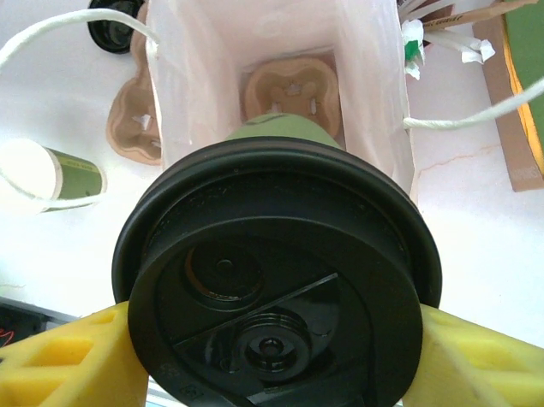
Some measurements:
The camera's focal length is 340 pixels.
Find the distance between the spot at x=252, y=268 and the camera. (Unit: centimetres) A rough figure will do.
about 7 cm
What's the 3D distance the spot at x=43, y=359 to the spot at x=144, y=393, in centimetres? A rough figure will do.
about 3 cm
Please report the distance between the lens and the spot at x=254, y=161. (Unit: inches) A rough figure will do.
about 3 in
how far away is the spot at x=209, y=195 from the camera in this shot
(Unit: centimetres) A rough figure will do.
about 7 cm
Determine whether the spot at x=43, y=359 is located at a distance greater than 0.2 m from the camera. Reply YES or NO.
NO
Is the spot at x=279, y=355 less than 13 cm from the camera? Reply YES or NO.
YES
